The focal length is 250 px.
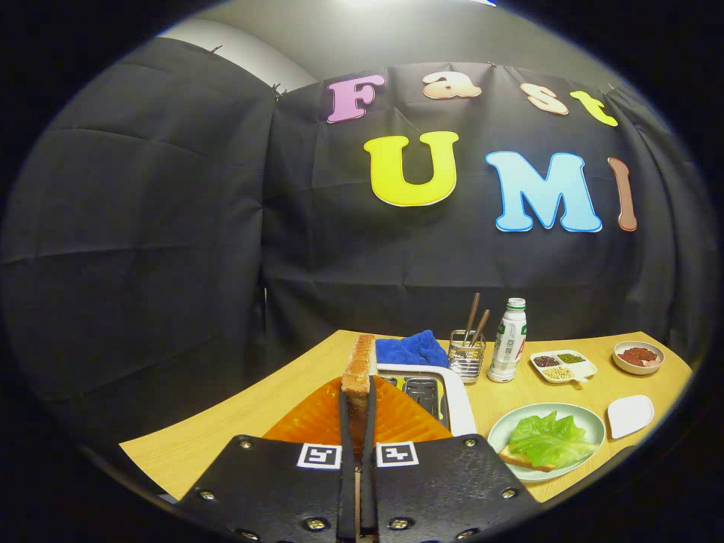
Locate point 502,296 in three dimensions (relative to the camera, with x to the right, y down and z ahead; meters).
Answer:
(0.416, 0.079, 0.645)

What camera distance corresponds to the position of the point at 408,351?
504 mm

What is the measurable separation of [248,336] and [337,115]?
1.093 meters

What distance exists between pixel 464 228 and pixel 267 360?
39.48 inches

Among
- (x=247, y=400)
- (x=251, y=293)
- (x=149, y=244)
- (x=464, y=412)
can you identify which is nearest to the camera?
(x=464, y=412)

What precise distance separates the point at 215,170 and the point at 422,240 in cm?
76.3

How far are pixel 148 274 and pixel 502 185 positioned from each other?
1.090 meters

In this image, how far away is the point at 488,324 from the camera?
66.5cm

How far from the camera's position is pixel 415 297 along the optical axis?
2.470ft

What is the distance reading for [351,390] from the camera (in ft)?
0.365

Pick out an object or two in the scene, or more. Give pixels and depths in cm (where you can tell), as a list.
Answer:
- pale green plate [590, 422]
- toaster [432, 392]: 19.6 cm
- orange mat [398, 422]: 8.5 cm

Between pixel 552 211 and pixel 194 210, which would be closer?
pixel 552 211

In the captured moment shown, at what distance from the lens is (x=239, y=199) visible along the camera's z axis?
0.807m

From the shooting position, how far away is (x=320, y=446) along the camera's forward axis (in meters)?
0.064

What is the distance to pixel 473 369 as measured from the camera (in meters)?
0.440

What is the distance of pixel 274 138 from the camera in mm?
876

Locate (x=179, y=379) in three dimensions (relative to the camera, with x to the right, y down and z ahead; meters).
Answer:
(-0.605, 0.401, 0.569)

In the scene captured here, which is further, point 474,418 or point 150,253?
point 150,253
